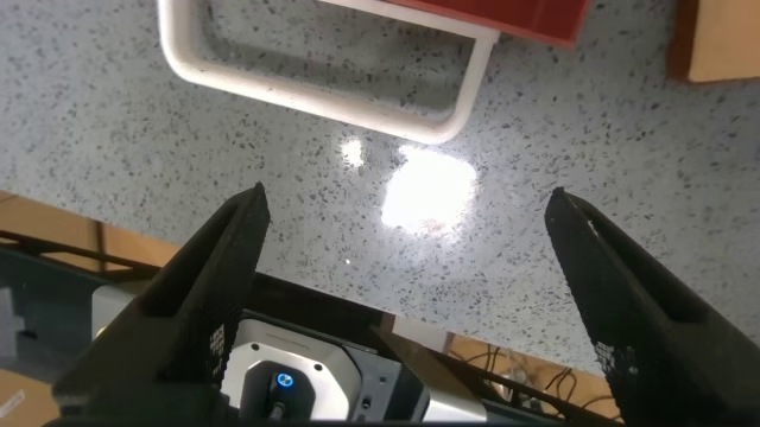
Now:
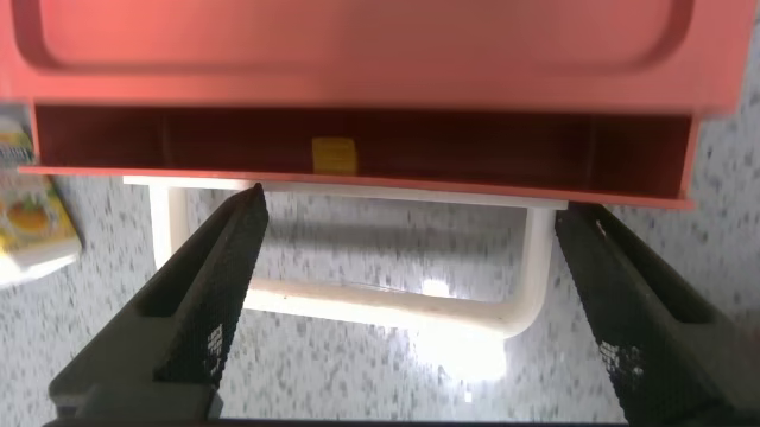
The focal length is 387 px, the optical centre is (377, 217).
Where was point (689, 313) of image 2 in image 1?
on the gripper
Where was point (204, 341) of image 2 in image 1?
on the gripper
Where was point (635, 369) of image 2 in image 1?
on the gripper
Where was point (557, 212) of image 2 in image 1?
on the gripper
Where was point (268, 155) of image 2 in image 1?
out of view
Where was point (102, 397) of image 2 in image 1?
on the gripper
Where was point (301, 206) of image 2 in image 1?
out of view
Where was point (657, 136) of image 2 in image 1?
out of view
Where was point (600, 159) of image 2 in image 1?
out of view
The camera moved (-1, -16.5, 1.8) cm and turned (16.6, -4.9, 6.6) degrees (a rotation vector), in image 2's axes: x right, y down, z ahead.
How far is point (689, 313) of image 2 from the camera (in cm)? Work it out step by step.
Match in image 1: it moves with the camera, so can't triangulate
Estimated depth ≈ 7.4 cm
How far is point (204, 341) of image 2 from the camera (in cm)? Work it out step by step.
Match in image 1: it moves with the camera, so can't triangulate
Estimated depth ≈ 7.7 cm
